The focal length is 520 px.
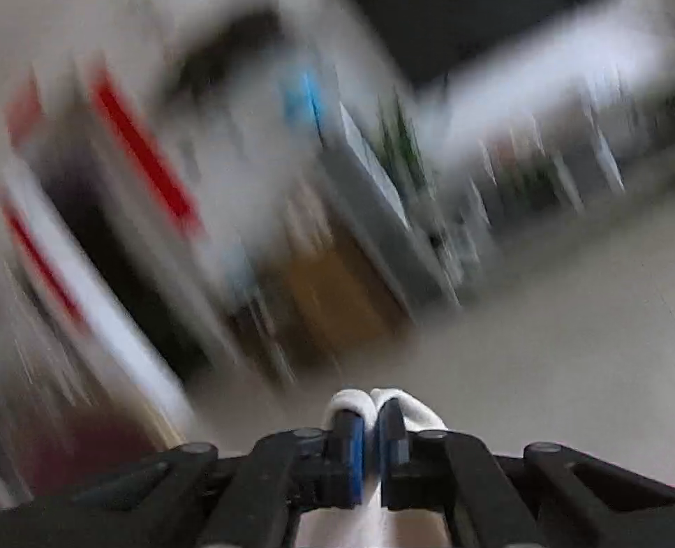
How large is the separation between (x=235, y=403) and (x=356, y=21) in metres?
2.118

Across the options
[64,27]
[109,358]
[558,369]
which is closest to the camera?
[558,369]

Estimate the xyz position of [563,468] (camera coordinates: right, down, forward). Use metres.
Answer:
(0.038, 0.033, 0.077)

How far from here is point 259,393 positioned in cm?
281.8

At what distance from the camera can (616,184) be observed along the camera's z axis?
6.177 feet

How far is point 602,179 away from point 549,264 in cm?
42.9

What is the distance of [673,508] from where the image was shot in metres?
0.057

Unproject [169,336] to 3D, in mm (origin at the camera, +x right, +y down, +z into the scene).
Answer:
(-1242, 455, 3669)

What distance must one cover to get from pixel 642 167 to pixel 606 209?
0.332 metres

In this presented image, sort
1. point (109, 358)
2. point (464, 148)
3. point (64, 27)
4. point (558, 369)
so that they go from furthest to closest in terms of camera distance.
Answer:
point (109, 358), point (64, 27), point (464, 148), point (558, 369)

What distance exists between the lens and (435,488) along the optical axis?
0.091 metres

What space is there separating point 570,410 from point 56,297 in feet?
11.699

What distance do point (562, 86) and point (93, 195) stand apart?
9.593 ft

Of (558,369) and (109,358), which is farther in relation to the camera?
(109,358)

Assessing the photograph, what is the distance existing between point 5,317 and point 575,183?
168.13 inches

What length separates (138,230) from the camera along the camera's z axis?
3.227 metres

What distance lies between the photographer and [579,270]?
6.124ft

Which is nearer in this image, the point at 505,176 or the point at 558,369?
the point at 558,369

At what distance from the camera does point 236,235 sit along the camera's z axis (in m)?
2.730

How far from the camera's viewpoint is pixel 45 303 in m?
3.585

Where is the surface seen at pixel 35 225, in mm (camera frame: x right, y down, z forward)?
(-2239, -362, 3363)

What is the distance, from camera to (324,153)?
2.214 metres

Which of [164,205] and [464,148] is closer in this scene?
[464,148]
